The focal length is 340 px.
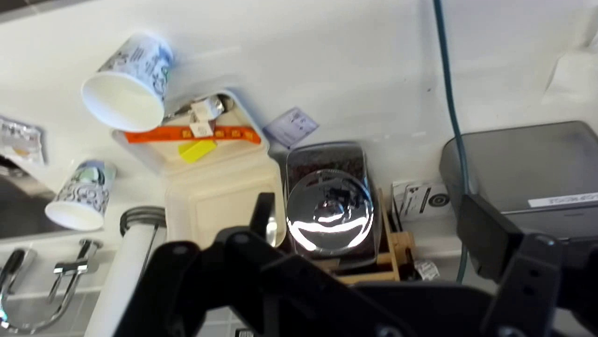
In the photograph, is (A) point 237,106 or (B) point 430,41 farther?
(A) point 237,106

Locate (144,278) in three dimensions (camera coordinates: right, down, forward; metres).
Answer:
(-0.043, 0.030, 0.095)

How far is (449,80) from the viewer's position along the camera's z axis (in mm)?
459

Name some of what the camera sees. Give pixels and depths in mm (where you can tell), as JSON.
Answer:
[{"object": "clear glass jar", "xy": [327, 157]}, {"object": "blue-green cord", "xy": [448, 79]}, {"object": "rounded knob", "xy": [329, 209], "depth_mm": 496}, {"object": "small packet", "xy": [290, 128], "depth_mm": 577}]

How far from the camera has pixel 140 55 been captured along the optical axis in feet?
1.375

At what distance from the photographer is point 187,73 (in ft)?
1.625

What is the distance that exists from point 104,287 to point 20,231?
14.47 inches

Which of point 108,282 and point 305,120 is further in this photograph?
point 108,282

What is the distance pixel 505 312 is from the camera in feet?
0.244

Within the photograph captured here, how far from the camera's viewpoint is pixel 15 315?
86.3 cm

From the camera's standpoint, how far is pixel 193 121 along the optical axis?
50.7 centimetres

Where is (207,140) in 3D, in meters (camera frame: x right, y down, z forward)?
(-0.162, -0.051, 0.592)

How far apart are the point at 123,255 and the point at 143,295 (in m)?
0.716

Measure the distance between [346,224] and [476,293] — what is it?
40.0 cm

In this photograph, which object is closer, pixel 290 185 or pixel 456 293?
pixel 456 293

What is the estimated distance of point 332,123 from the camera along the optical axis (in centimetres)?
57.5

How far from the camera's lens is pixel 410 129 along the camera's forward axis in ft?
1.925

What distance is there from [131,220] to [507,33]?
783 mm
